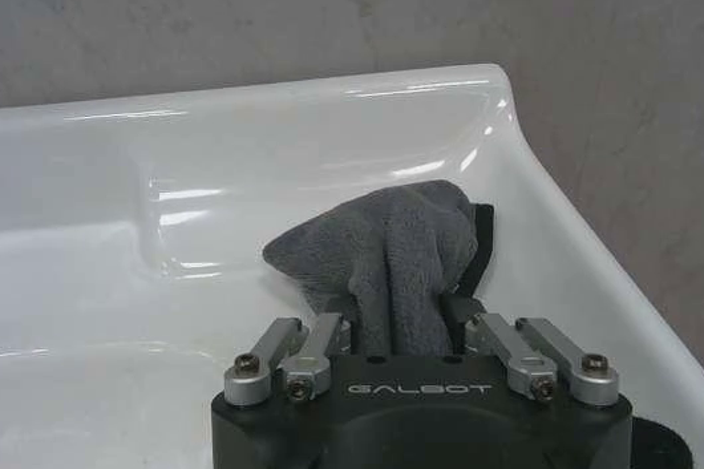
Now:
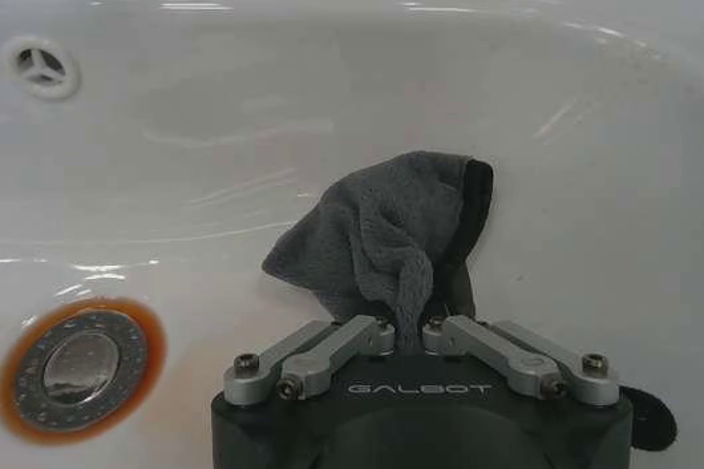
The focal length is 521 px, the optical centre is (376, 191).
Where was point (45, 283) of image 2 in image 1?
out of view
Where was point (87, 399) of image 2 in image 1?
out of view
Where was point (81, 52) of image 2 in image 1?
out of view
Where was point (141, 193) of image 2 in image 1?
out of view
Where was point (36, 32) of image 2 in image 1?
out of view
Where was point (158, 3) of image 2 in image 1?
out of view
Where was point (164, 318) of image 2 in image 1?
out of view
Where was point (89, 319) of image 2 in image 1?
out of view
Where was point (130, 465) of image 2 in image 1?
out of view
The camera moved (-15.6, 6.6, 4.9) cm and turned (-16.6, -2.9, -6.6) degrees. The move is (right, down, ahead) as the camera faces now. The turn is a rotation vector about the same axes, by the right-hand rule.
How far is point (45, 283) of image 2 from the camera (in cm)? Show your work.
Match in image 1: out of view, so can't triangulate
Depth by eye ≈ 27.2 cm
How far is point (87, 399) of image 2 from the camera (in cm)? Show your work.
Match in image 1: out of view, so can't triangulate
Depth by eye ≈ 24.5 cm
